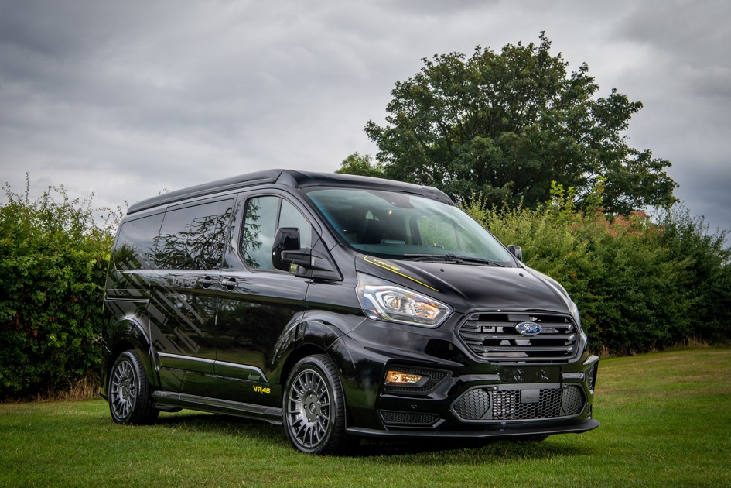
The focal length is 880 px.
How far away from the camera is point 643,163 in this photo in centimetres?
4813

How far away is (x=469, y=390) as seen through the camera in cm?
649

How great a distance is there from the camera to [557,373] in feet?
22.4

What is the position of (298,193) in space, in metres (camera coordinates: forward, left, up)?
(7.75, 0.58, 0.44)

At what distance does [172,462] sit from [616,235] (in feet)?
68.2

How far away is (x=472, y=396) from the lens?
21.3 feet

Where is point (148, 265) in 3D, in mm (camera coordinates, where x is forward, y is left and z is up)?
(9688, 2388, -234)

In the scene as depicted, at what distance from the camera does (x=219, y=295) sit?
26.8ft

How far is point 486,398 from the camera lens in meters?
6.53

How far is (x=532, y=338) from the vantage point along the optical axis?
6.72 metres

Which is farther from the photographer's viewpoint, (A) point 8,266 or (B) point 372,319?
(A) point 8,266

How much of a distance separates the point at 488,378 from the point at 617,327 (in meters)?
17.7

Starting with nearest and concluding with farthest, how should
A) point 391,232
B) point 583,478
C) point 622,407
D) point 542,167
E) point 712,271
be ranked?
point 583,478 → point 391,232 → point 622,407 → point 712,271 → point 542,167

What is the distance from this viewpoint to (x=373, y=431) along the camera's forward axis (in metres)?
6.53

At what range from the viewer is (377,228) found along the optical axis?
758cm

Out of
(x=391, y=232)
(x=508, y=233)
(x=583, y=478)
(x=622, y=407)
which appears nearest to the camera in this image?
(x=583, y=478)

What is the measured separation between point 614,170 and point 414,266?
4173cm

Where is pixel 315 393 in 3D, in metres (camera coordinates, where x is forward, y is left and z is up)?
(7.01, 0.40, -1.19)

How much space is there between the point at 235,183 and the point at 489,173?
38766 mm

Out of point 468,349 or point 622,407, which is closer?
point 468,349

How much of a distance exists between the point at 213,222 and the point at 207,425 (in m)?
2.30

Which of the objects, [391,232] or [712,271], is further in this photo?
[712,271]

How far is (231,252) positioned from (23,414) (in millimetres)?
4316
